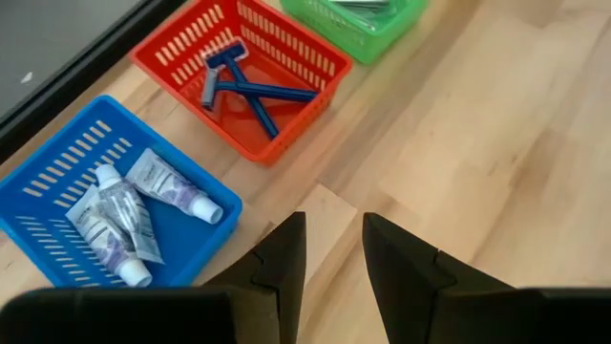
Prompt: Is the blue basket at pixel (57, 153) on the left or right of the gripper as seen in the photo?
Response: Left.

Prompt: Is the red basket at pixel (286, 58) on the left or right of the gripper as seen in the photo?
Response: Left.

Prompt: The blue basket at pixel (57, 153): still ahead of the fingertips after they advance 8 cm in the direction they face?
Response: Yes.

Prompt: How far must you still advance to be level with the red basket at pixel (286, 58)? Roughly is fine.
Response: 21 cm.

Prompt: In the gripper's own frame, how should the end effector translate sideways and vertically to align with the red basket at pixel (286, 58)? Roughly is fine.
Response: 3 cm left, 6 cm up.

